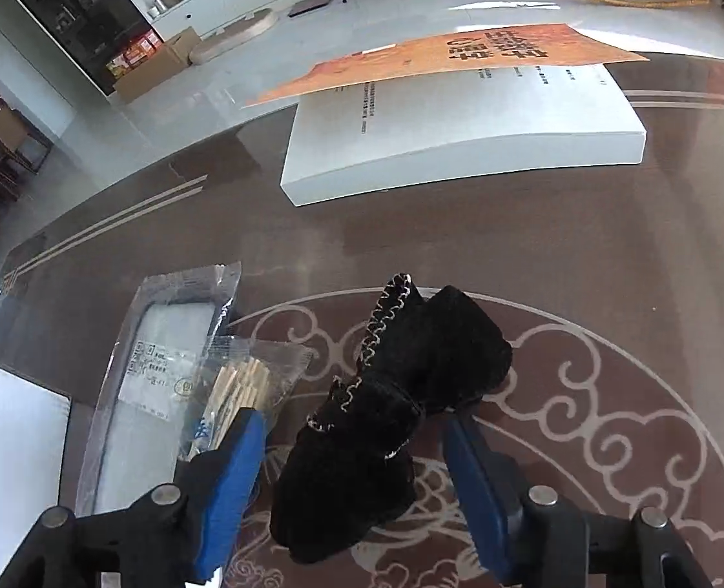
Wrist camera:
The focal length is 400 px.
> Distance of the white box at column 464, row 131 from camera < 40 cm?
yes
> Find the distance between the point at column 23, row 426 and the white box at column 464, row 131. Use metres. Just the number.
0.336
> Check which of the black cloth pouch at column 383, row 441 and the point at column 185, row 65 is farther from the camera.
point at column 185, row 65
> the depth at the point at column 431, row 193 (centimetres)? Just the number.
21.0
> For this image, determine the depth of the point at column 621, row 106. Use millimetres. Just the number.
167
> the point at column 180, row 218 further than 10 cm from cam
yes
